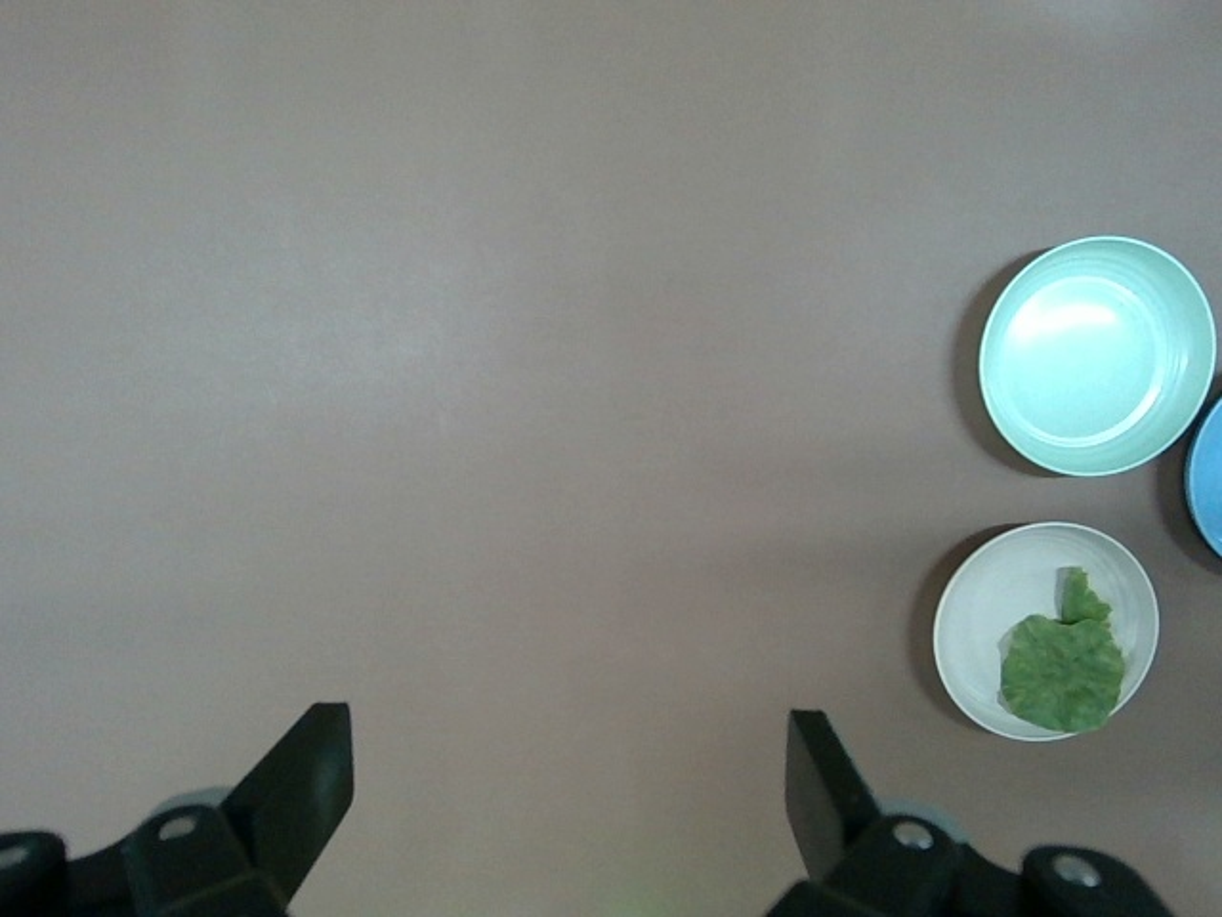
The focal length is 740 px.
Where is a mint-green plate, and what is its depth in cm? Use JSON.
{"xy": [1100, 344], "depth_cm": 62.8}
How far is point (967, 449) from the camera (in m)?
0.644
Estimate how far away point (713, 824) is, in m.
0.683
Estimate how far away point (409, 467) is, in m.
0.640
